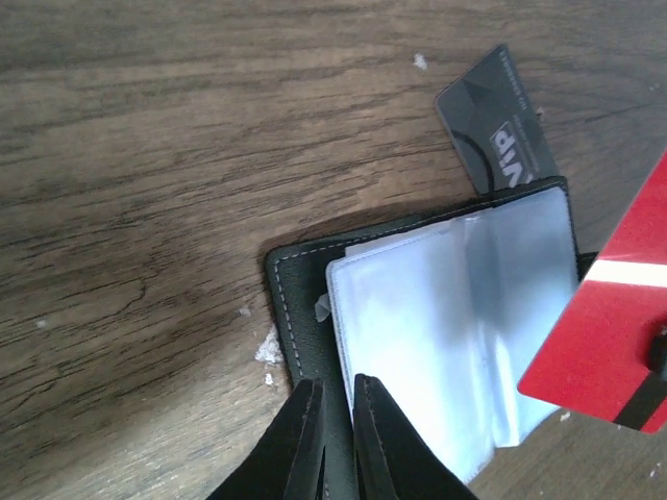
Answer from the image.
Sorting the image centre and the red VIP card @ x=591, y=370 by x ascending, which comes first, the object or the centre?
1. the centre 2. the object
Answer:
1
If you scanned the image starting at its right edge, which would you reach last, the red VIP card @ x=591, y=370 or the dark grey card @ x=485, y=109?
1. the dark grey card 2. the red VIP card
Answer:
1
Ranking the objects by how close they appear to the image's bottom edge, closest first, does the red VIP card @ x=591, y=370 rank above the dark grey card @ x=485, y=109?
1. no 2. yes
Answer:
2
